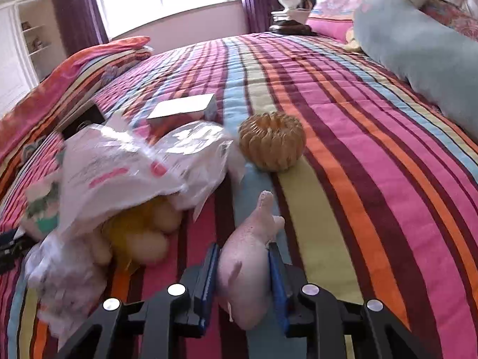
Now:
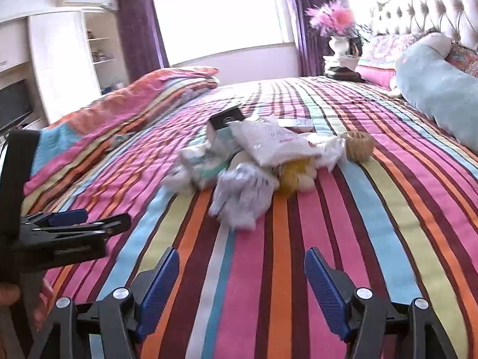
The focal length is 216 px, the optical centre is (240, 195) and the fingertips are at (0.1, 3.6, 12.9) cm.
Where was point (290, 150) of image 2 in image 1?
[101, 205]
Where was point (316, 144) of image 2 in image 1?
[172, 167]
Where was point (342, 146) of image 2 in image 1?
[227, 159]
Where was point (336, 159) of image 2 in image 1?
[209, 190]
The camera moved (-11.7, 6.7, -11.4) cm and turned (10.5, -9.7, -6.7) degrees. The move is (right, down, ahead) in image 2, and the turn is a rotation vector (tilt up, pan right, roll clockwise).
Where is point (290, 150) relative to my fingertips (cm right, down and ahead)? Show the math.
Match in image 1: (101, 205)
Lens distortion: too large to triangulate
Depth by eye ≈ 23.3 cm
Right of the camera ≈ 5.6 cm
Down from the camera ≈ -5.0 cm
From the fingertips = (right, down, depth) - fingertips = (5.6, -5.0, 23.3) - (0.1, 3.6, 12.9) = (5.5, -8.6, 10.4) cm
Is that point where the fingertips would close? no
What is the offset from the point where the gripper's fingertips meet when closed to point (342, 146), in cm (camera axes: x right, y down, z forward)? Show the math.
Match in image 1: (227, 159)
Lens distortion: too large to triangulate
Depth by eye ≈ 25.2 cm
Right of the camera ≈ 13.2 cm
Down from the camera ≈ -6.3 cm
From the fingertips = (right, down, depth) - fingertips = (13.2, -6.3, 25.2) - (0.1, 3.6, 12.9) = (13.1, -9.9, 12.3) cm
Is that point where the fingertips would close? no
